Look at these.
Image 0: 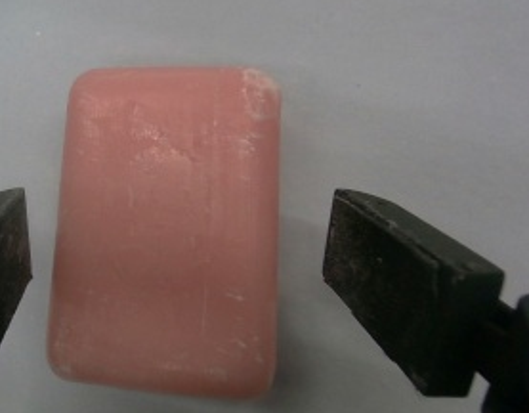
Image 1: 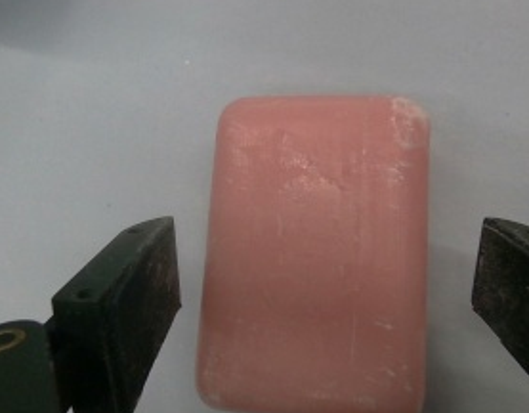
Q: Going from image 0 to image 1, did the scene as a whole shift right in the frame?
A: yes
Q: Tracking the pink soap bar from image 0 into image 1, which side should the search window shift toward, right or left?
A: right
